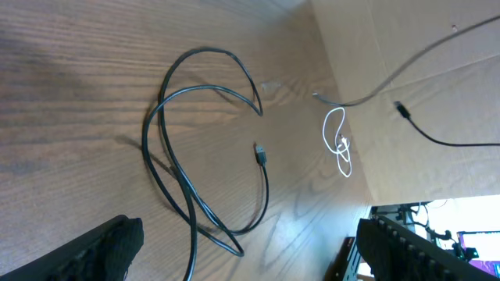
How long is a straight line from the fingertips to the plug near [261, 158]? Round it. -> Roughly 33 centimeters.
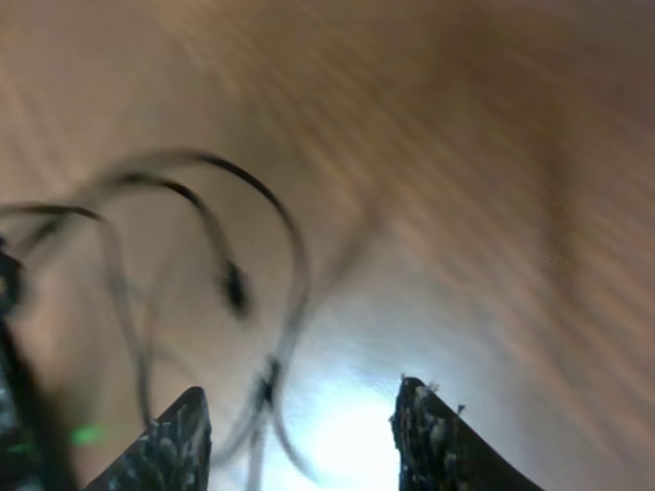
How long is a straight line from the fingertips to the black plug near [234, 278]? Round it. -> Roughly 28 centimeters.
